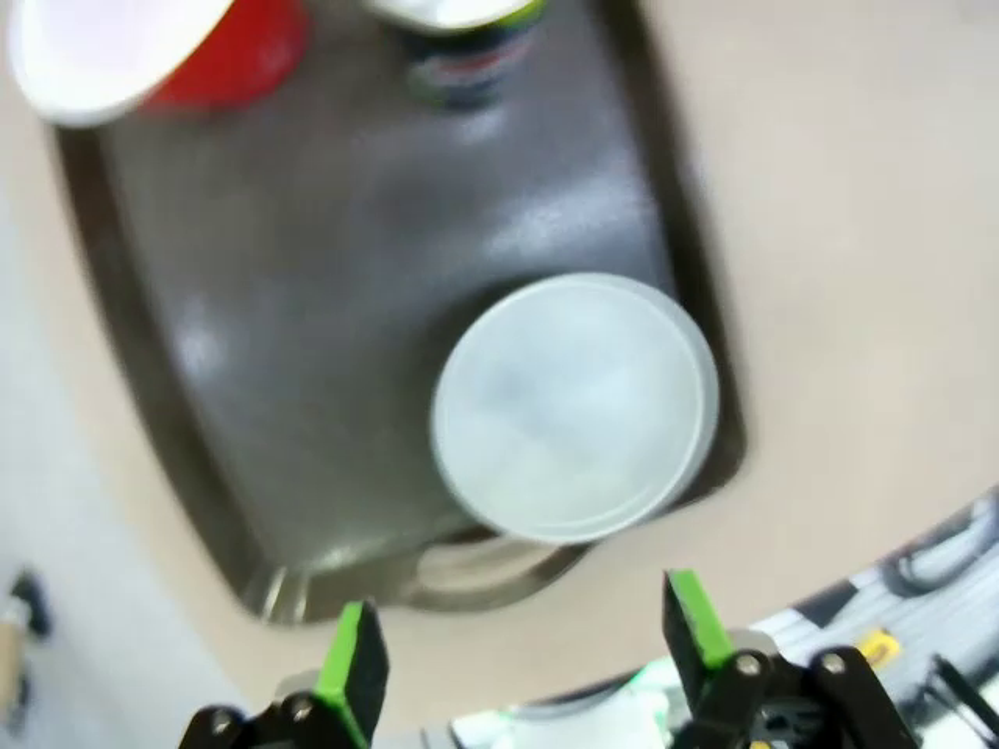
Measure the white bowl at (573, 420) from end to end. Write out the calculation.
Real size ≈ 15.5 cm
Edge pixels: (439, 464), (709, 351)
Size in the image = √((709 − 439)² + (464 − 351)²) = 293 px
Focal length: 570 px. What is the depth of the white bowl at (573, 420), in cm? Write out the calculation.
Distance from the camera = focal length × real size ÷ size in the image = 570 × 15.5 ÷ 293 = 30.2 cm
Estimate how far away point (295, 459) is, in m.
0.283
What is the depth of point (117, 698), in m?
0.317
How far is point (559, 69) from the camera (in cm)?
24.1
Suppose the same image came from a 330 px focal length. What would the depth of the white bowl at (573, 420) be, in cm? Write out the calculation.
Distance from the camera = focal length × real size ÷ size in the image = 330 × 15.5 ÷ 293 = 17.5 cm
